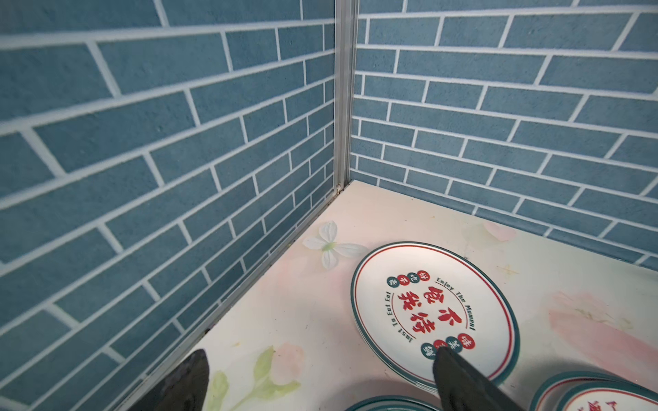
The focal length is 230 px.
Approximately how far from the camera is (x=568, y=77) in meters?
0.326

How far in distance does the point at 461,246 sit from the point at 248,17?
46.2 centimetres

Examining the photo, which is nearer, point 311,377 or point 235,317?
point 311,377

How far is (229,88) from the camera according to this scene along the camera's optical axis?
307 millimetres

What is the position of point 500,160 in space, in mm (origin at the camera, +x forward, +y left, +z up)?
(419, -329, 110)

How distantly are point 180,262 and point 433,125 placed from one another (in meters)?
0.493

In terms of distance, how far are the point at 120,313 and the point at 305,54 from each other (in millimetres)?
458

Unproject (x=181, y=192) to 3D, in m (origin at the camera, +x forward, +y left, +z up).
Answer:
(0.296, 0.178, 0.039)

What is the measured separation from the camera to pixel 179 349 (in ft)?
1.132

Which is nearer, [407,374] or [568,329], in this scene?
[407,374]

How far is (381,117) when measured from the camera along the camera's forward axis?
0.497m

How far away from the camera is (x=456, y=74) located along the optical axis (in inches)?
15.40

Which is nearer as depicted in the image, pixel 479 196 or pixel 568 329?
pixel 568 329

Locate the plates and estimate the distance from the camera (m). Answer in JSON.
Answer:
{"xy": [434, 312], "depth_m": 0.307}

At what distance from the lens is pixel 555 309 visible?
1.054 feet

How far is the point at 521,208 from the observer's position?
1.451ft

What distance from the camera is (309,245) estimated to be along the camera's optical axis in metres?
0.419

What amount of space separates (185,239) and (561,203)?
24.42 inches
